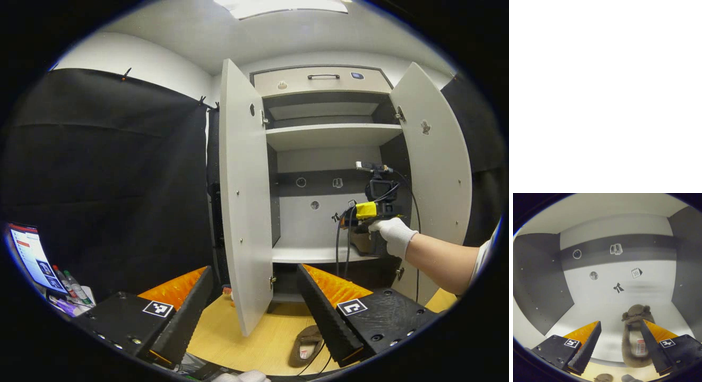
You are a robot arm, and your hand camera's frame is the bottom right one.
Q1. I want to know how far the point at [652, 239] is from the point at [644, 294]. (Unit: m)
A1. Best guess: 0.262 metres.

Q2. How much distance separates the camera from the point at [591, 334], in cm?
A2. Its depth is about 9.8 centimetres.

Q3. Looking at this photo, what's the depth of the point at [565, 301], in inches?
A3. Estimated at 14.7 inches.

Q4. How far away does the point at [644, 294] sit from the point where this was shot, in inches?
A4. 13.0 inches, roughly.

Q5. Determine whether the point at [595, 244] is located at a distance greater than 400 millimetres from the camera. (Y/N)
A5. N

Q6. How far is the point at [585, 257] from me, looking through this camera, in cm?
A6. The point at [585, 257] sits about 32.2 centimetres away.

